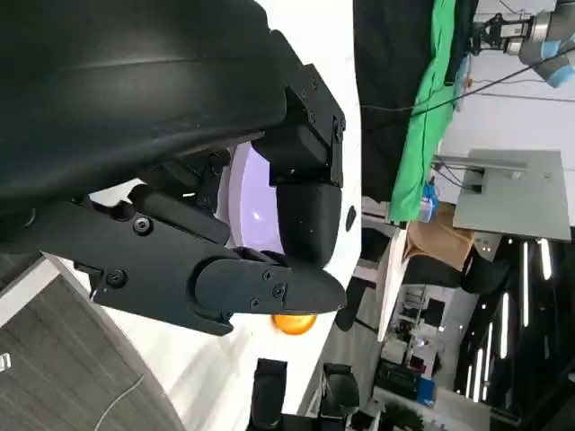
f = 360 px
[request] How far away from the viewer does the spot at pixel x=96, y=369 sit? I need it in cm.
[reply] It's roughly 105.0 cm from the lens.
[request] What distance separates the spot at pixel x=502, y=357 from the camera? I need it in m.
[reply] The depth is 4.806 m.
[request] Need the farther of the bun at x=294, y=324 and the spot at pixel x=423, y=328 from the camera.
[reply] The spot at pixel x=423, y=328 is more distant.
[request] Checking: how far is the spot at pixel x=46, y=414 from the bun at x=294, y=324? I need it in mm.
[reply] Looks like 895 mm.
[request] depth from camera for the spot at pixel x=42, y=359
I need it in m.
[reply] Around 0.888 m.
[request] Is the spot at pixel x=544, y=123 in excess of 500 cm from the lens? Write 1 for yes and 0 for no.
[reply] 0
